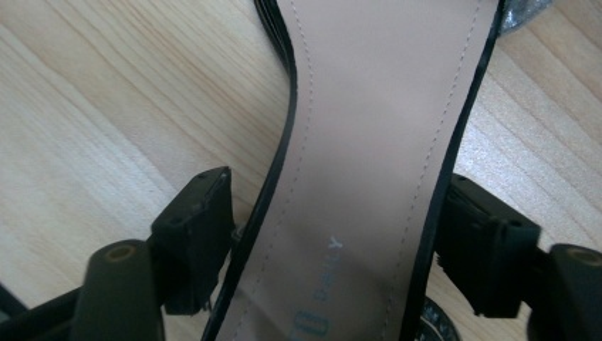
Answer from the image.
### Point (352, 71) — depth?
3.2in.

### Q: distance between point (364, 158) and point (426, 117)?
About 0.7in.

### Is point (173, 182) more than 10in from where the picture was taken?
no

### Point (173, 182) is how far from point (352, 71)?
I get 3.3in.

